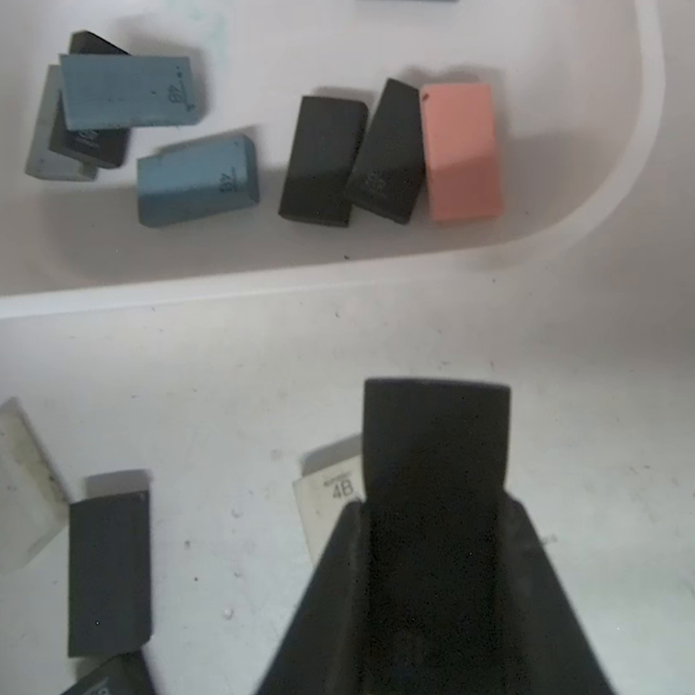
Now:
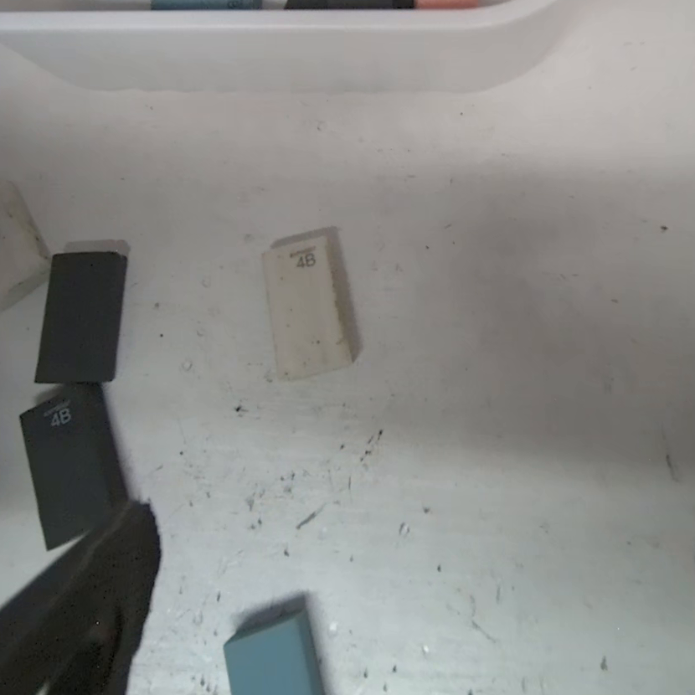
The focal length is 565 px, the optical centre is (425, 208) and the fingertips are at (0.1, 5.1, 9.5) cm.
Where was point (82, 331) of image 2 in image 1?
[110, 596]
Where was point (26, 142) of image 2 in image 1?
[27, 361]
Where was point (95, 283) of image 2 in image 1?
[116, 536]
